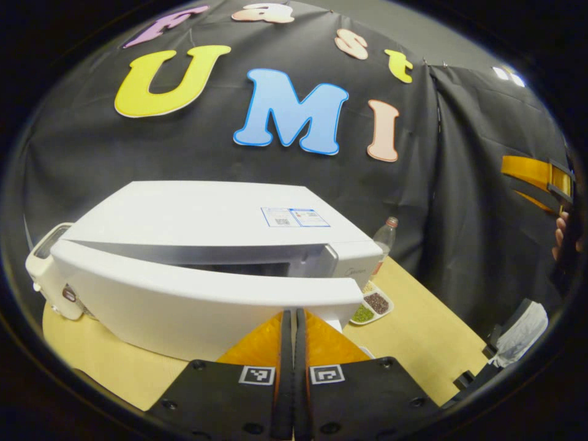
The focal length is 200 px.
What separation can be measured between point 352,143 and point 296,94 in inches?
11.16

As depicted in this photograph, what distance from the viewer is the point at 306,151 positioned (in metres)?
0.606

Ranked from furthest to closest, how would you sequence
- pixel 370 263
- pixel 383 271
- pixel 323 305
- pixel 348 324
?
pixel 383 271
pixel 348 324
pixel 370 263
pixel 323 305

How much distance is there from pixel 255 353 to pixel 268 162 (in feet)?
1.905

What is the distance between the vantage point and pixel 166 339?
0.130 meters

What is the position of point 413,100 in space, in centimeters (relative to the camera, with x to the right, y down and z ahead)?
(56.2, -64.4, 62.3)

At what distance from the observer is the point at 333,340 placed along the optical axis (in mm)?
93

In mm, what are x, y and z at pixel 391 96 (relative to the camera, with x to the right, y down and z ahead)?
(412, -598, 592)

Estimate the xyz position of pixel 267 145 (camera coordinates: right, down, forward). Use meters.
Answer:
(-0.080, -0.261, 0.556)

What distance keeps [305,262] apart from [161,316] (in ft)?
0.582

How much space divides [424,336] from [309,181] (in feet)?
2.160

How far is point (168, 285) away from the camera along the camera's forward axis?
0.371 feet

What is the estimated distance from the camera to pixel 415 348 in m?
0.309

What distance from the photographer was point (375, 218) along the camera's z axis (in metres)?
0.775

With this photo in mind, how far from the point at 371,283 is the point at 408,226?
18.51 inches

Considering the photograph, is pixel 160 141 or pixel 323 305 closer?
pixel 323 305

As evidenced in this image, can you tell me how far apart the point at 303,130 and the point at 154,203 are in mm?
507

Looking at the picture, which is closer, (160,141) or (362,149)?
(160,141)

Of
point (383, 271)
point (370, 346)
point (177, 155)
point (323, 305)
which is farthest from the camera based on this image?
point (383, 271)

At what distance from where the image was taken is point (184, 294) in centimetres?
11.3

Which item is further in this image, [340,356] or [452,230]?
[452,230]

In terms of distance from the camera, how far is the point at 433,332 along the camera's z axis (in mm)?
356

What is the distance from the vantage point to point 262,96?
476 mm
